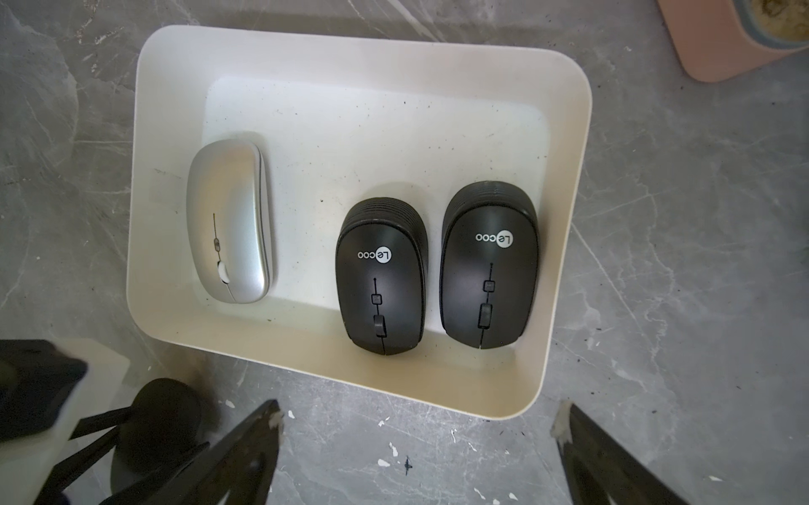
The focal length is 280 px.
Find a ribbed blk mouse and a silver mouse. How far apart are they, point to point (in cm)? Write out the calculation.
Ribbed blk mouse: at (490, 243), depth ≈ 16.4 cm
Silver mouse: at (226, 197), depth ≈ 20.2 cm
Gap across the image ≈ 18.0 cm
Depth gap = 20.2 − 16.4 = 3.8 cm
Distance = √(gap across the image² + depth gap²) = √(18.0² + 3.8²) = 18.4 cm
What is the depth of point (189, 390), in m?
0.230
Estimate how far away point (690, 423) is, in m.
0.184
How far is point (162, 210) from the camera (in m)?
0.211
